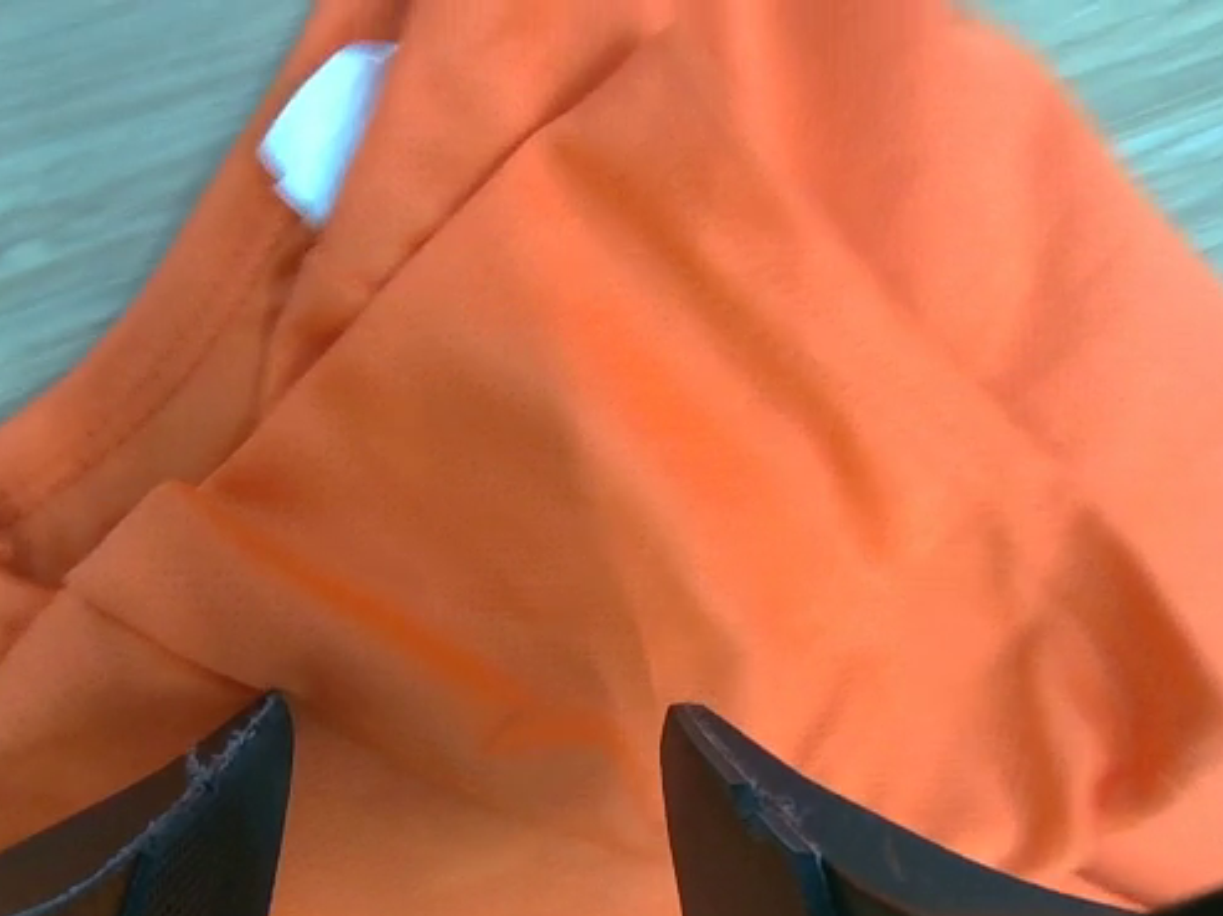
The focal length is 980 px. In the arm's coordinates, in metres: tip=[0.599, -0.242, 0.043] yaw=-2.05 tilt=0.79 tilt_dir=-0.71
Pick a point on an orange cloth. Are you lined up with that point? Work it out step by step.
Orange cloth: pixel (738, 358)
Spot straight below the gripper: (467, 702)
Offset right in the image ~ 0.047 m
Offset up in the image ~ 0.057 m
Image right, in the arm's axes = (cos(yaw), sin(yaw)) = (cos(-2.05), sin(-2.05)) = (-0.461, -0.887)
Image up, in the arm's axes = (-sin(yaw), cos(yaw)) = (0.887, -0.461)
Move = offset right * image right + offset up * image up = 0.047 * (-0.461, -0.887) + 0.057 * (0.887, -0.461) = (0.029, -0.068) m
Goal = tip + move = (0.599, -0.242) + (0.029, -0.068) = (0.628, -0.310) m
Distance to move = sqrt(0.029**2 + (-0.068)**2) = 0.074 m
Lined up (within 0.02 m)? 0.074 >= 0.02, so no
